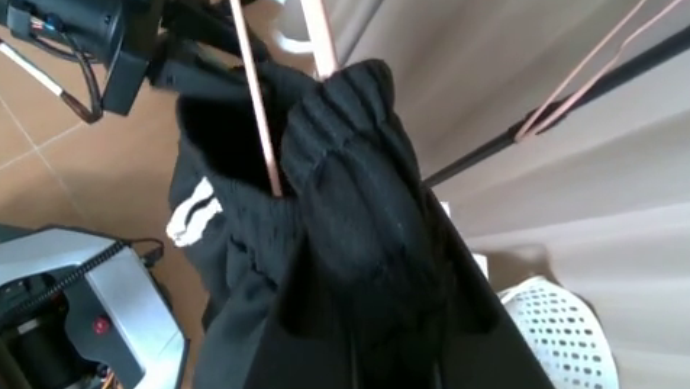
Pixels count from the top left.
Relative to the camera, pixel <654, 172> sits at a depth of 77.4cm.
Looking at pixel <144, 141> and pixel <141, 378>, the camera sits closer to pixel <141, 378>.
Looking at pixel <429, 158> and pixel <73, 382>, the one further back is pixel <429, 158>.
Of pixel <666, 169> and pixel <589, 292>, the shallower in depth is pixel <666, 169>.
